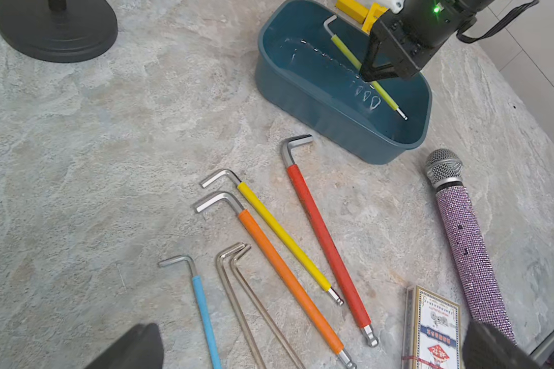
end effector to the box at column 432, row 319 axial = 175 millimetres
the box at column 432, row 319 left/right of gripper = right
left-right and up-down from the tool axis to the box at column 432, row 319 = right by 121 millimetres, down by 232 millimetres
